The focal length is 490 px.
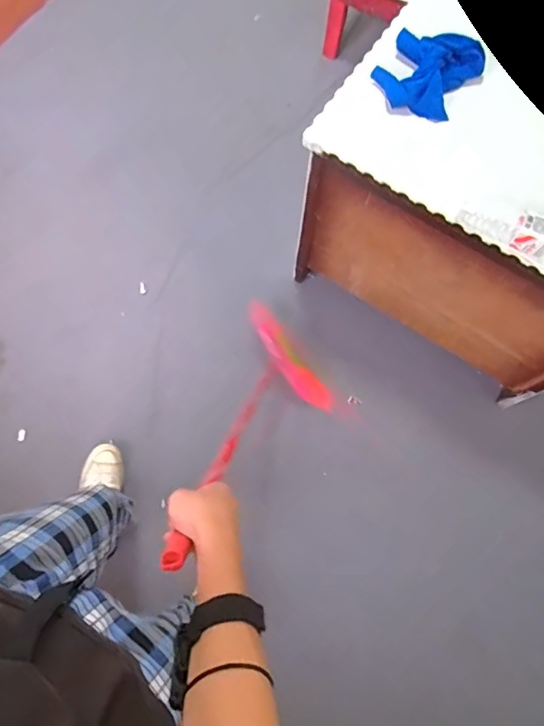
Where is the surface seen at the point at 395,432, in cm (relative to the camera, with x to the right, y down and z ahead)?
(39.0, 21.8, 155.7)

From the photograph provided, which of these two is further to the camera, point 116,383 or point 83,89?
point 83,89

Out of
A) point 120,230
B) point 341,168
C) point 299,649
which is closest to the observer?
point 341,168

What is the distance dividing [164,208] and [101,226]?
0.723 ft

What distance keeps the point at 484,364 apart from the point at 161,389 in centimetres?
95.9

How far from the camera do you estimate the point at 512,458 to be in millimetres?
1509

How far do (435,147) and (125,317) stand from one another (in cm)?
102.6

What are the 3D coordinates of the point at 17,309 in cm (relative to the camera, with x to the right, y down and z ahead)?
(-80.1, -17.0, 155.5)

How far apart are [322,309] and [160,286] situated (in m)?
0.535

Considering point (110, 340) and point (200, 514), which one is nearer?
point (200, 514)

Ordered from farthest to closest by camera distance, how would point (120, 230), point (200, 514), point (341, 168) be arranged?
1. point (120, 230)
2. point (341, 168)
3. point (200, 514)

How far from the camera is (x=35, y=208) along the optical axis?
1.677 meters

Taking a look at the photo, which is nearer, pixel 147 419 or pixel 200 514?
pixel 200 514

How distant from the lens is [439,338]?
1424 mm

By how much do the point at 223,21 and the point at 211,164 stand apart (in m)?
0.651

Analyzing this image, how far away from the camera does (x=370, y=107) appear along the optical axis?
3.331 ft

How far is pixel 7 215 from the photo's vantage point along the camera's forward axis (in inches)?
65.91

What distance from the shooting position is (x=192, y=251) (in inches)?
63.67

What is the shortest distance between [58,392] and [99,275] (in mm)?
398

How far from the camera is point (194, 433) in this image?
147.3cm

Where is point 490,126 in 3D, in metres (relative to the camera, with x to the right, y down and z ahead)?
(0.454, -0.490, 1.023)

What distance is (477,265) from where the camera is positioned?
1038 mm

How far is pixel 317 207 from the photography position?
48.32 inches
